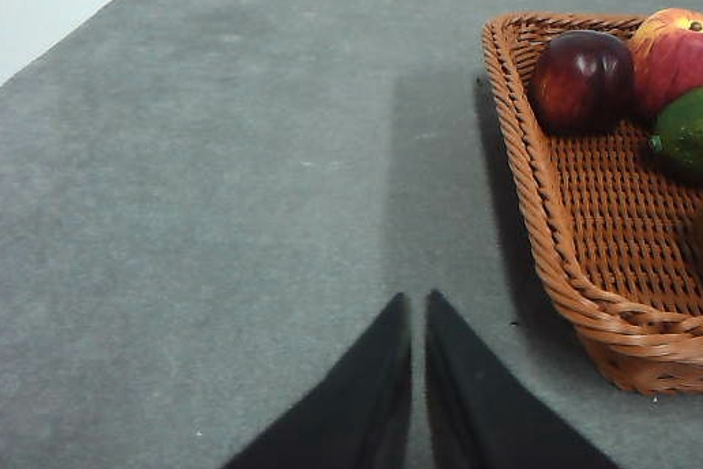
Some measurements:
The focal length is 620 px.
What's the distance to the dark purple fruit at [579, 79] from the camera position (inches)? 14.3 in
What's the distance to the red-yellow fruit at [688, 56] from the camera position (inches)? 14.2 in
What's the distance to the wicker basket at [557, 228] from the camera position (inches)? 9.1 in
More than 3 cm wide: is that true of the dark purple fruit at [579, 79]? Yep
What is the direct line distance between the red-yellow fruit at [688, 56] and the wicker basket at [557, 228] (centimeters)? 18.7 cm
